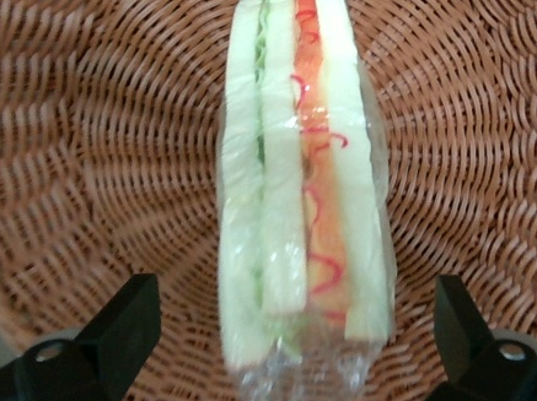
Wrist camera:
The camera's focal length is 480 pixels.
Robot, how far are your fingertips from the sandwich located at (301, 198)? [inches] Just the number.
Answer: 1.6
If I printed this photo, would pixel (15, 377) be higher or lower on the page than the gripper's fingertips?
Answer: lower
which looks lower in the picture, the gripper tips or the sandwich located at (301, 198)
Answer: the gripper tips
